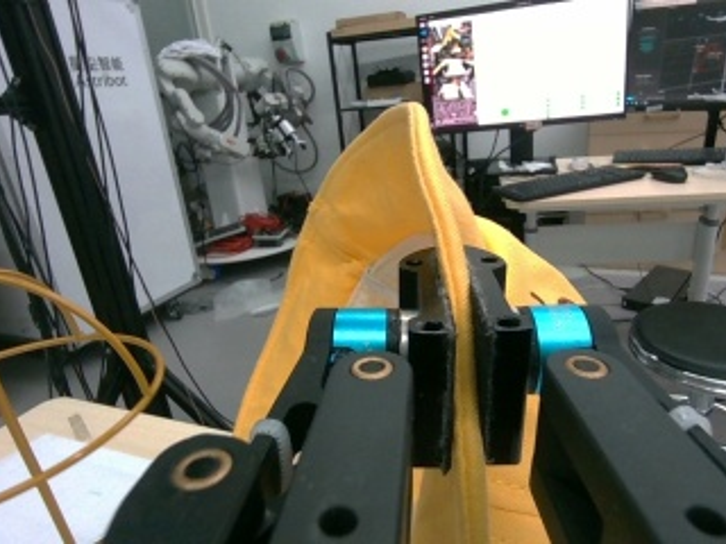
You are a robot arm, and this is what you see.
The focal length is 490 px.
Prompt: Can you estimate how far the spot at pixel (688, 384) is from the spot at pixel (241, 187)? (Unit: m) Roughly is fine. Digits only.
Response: 2.6

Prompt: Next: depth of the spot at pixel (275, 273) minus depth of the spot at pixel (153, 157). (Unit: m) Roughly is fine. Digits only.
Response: 0.6

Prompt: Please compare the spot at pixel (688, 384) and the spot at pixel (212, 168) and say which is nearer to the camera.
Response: spot at pixel (688, 384)

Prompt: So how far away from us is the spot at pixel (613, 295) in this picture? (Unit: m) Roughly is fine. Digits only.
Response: 2.2

